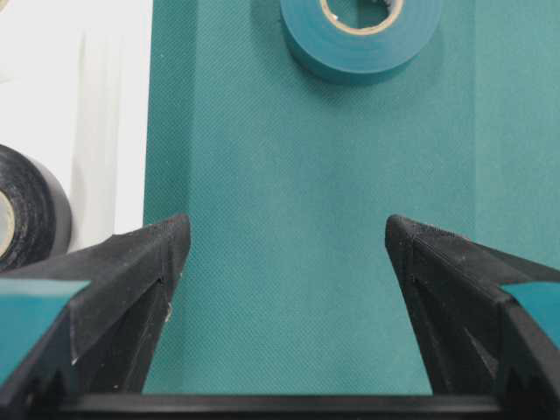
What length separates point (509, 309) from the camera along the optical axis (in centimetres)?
9.0

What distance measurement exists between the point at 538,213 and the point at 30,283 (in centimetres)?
22.0

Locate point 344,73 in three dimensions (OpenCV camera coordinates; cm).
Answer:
(3.2, -5.7, 23.9)

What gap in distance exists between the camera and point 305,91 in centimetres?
25.4

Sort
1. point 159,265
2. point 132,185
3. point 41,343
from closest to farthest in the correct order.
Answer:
point 41,343 < point 159,265 < point 132,185

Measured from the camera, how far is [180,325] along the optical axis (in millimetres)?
241

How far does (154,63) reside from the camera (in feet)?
0.83

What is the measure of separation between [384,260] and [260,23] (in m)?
0.12

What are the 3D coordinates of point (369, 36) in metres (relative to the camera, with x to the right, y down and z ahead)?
(0.043, -0.073, 0.239)

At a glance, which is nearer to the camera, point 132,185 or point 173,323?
point 132,185

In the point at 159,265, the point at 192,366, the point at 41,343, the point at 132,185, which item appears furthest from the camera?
the point at 192,366

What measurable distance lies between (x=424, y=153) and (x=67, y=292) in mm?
190

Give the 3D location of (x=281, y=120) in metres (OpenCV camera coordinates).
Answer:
(0.005, -0.039, 0.252)

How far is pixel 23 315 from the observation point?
9.3cm

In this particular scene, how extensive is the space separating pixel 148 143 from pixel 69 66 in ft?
0.17

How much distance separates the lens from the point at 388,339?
24.2cm

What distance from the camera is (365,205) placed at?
0.25 meters

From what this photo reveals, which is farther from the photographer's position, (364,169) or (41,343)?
(364,169)

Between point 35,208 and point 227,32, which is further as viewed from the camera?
point 227,32

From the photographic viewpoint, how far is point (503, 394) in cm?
9.0

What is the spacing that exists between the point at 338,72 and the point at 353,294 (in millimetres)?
97

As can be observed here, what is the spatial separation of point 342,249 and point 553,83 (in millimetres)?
125

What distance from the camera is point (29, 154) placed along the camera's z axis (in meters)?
0.25
